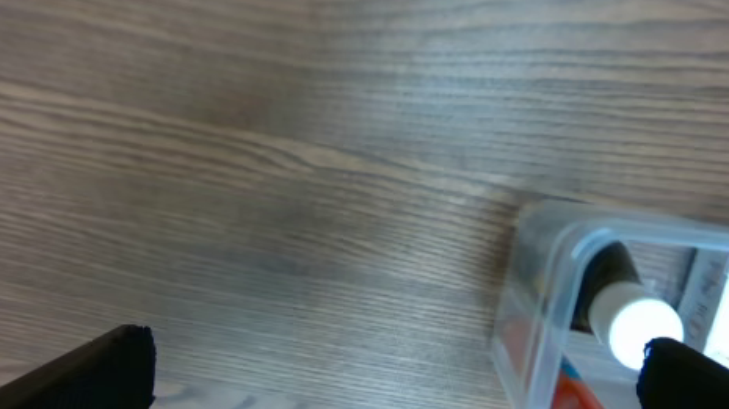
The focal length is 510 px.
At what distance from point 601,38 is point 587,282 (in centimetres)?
14.8

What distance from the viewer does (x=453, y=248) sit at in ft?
1.01

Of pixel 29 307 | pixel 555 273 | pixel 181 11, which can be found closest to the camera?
pixel 555 273

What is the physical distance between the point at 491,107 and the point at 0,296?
1.000 ft

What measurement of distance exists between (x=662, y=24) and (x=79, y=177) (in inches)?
13.61

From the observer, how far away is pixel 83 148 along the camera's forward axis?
0.954ft

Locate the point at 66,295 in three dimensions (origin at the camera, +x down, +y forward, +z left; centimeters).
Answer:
(5.3, 30.9, 17.3)

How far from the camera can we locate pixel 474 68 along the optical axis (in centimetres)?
28.4

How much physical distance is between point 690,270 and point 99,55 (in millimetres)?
372

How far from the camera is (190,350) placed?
12.53 inches

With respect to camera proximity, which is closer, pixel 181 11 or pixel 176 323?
pixel 181 11

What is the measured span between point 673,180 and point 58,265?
36.9 cm

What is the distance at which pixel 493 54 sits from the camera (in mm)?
282

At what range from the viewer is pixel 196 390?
324mm

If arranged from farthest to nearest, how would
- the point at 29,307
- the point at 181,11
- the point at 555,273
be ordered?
1. the point at 29,307
2. the point at 181,11
3. the point at 555,273

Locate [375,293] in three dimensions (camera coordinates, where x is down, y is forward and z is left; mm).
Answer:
(54, 312, -7)

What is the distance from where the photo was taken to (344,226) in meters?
0.30

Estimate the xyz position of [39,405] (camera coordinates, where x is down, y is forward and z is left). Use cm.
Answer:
(2.6, 7.1, 4.3)

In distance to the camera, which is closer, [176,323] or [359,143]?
[359,143]

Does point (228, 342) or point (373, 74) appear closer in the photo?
point (373, 74)

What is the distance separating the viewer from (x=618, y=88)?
287 millimetres

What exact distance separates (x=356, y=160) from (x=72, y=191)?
0.16 m

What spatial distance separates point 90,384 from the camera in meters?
0.08
